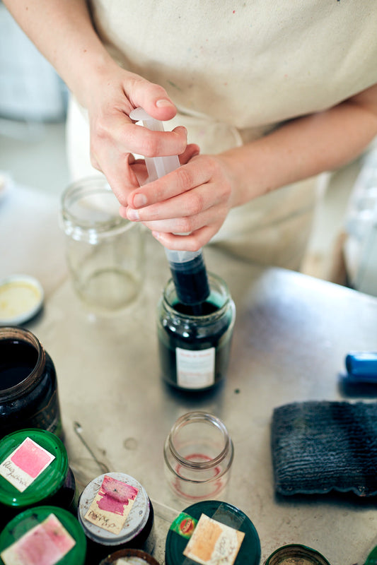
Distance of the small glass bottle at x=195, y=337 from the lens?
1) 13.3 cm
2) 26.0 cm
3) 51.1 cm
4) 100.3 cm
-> 3
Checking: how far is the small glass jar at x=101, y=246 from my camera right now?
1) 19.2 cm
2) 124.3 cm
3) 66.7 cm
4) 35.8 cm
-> 3
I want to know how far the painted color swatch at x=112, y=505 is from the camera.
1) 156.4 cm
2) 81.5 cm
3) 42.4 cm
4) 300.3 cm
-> 3
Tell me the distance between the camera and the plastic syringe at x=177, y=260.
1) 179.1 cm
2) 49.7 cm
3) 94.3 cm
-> 2
